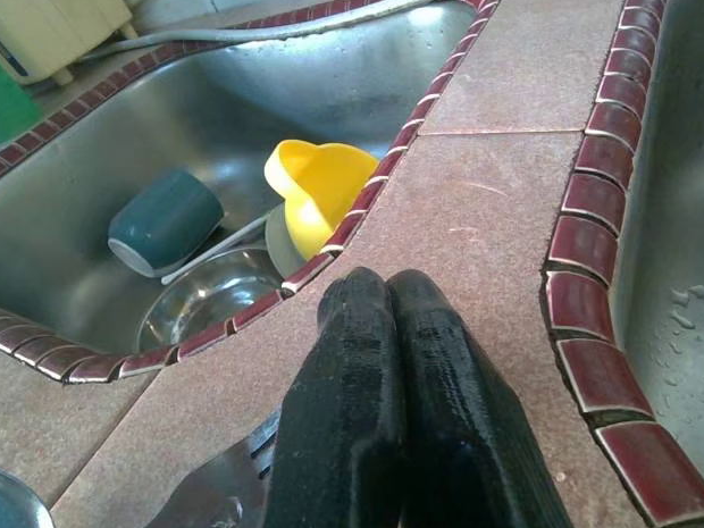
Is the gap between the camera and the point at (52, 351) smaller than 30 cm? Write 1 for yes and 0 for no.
1

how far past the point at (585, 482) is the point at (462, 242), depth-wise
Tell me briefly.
Something like 5.3 cm.

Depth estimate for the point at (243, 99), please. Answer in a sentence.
Its depth is about 47.9 cm.

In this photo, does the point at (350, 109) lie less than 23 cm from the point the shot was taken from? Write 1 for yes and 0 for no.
0

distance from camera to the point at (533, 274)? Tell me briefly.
Approximately 11.7 cm.

